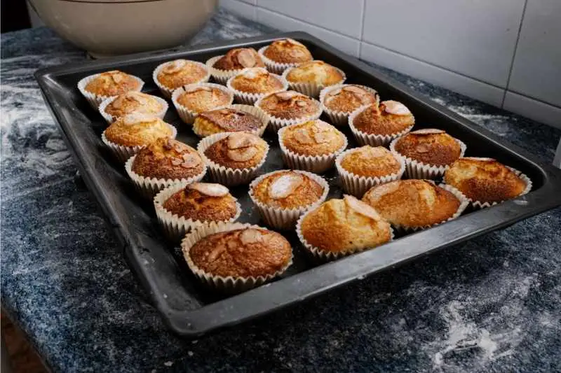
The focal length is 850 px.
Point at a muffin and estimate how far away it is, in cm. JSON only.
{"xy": [235, 256], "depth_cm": 54.6}
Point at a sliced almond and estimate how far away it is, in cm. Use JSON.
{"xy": [285, 185], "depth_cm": 62.7}
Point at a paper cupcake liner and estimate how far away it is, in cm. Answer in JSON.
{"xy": [327, 254], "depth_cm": 56.9}
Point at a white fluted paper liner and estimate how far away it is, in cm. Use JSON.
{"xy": [221, 280], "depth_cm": 54.0}
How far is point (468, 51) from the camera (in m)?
0.81
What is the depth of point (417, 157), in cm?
66.1
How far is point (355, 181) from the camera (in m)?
0.65
